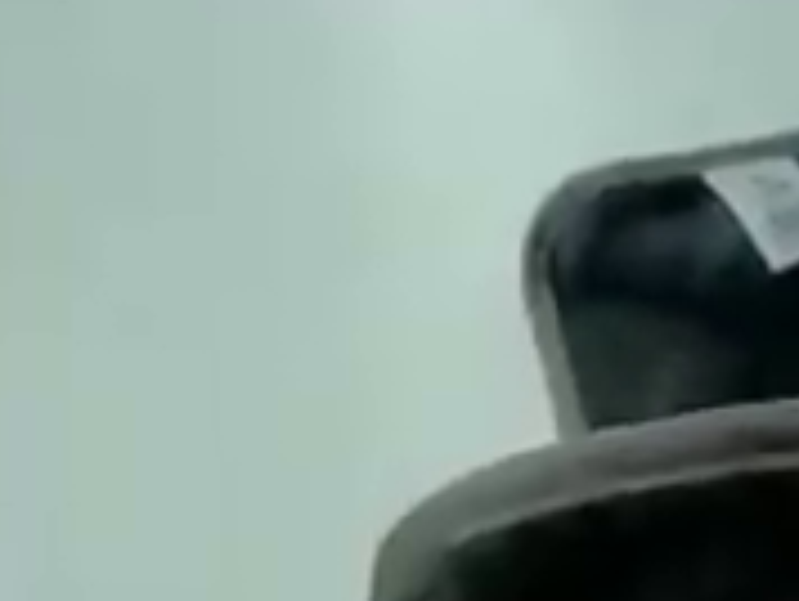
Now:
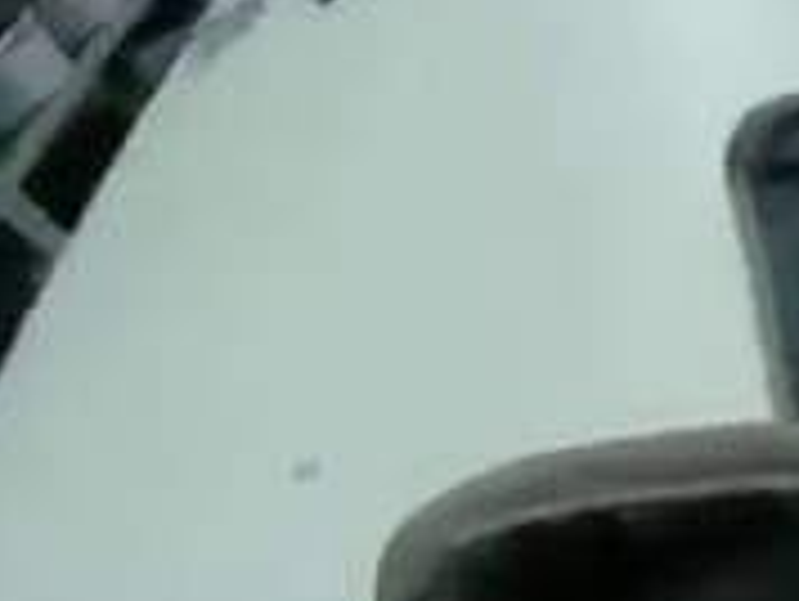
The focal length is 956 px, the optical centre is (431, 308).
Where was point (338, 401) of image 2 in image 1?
out of view
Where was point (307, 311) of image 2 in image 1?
out of view
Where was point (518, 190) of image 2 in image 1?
[220, 247]
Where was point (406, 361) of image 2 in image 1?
[71, 503]
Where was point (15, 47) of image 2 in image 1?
out of view
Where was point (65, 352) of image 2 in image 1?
out of view
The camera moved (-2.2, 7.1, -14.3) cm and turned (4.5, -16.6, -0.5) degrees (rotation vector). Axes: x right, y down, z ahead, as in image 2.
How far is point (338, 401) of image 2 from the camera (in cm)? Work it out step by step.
Match in image 1: out of view, so can't triangulate
Depth ≈ 50.5 cm
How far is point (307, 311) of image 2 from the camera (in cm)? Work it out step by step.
Match in image 1: out of view, so can't triangulate
Depth ≈ 59.5 cm
